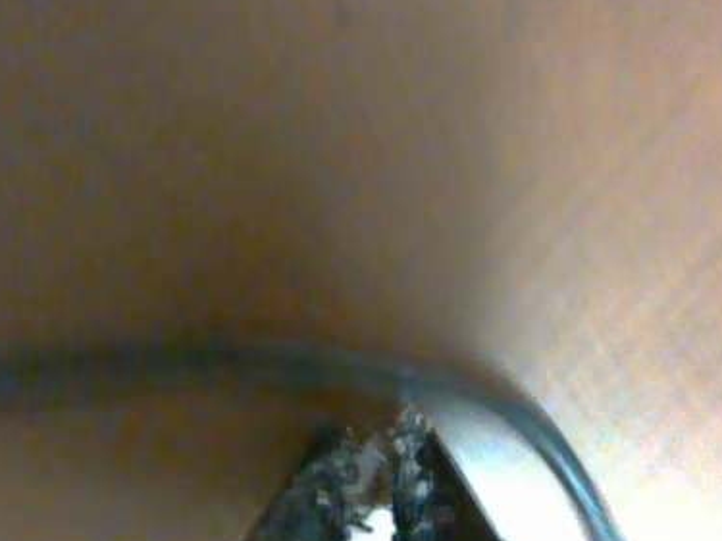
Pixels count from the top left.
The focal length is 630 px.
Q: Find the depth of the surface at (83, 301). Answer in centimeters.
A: 8.7 centimeters, roughly.
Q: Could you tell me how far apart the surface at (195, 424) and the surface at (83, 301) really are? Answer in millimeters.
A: It's about 24 millimeters.
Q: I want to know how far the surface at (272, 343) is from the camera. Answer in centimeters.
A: That's 9.2 centimeters.
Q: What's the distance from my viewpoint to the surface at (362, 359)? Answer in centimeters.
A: The camera is 9.5 centimeters from the surface at (362, 359).
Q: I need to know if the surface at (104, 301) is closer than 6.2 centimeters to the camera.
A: No.
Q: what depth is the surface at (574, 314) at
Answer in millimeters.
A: 100 millimeters or so.
